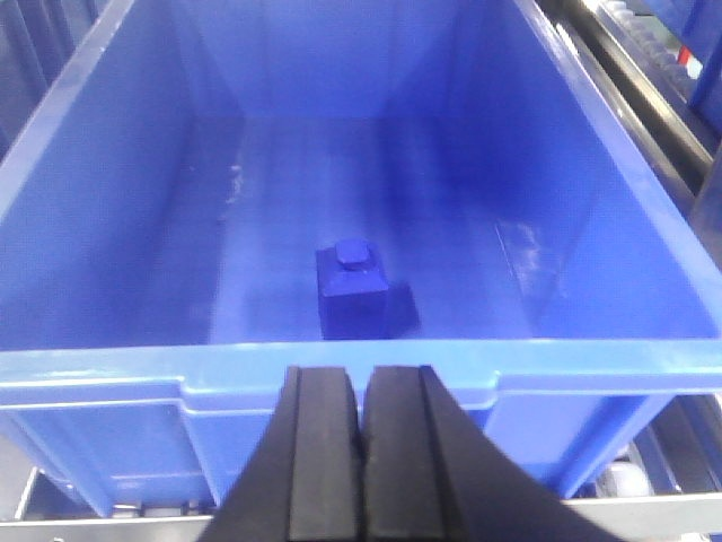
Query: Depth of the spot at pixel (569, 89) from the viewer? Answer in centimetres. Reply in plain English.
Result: The z-distance from the camera to the spot at pixel (569, 89) is 38.6 centimetres.
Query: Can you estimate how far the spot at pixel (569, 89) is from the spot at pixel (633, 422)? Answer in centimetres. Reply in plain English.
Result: The Euclidean distance from the spot at pixel (633, 422) to the spot at pixel (569, 89) measures 22.7 centimetres.
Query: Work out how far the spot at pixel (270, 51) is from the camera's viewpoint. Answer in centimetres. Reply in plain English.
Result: The distance from the camera to the spot at pixel (270, 51) is 58.9 centimetres.
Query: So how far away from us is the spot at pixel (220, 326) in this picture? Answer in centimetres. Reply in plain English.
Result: The spot at pixel (220, 326) lies at roughly 43.0 centimetres from the camera.
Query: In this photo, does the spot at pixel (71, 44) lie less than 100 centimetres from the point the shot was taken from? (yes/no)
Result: yes
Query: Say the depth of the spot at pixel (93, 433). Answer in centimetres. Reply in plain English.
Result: Along the camera's viewing axis, the spot at pixel (93, 433) is 25.9 centimetres out.
